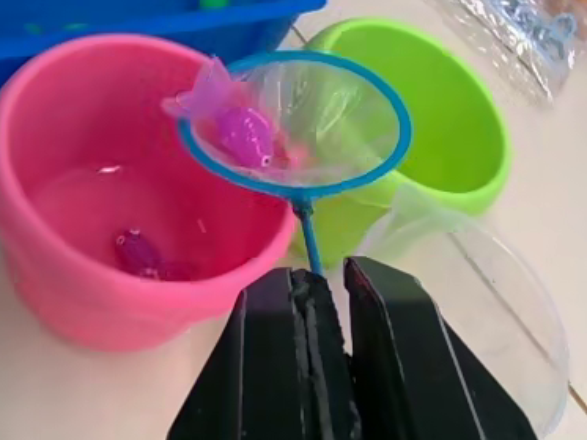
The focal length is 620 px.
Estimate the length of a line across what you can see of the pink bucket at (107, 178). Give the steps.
Actual size ≈ 9.6 cm
Endpoints: (39, 57), (190, 324)
Apparent size = √((190 - 39)² + (324 - 57)²) = 307 px
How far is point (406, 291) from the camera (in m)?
0.078
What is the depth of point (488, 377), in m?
0.067
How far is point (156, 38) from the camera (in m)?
0.228
